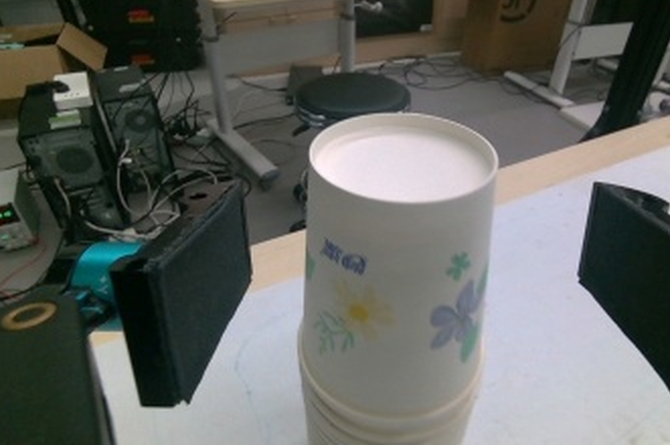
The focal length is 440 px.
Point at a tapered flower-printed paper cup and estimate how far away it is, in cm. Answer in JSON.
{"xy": [403, 166], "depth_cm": 11.9}
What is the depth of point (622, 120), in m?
1.34
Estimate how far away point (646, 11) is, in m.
1.18
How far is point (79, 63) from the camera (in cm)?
190.0
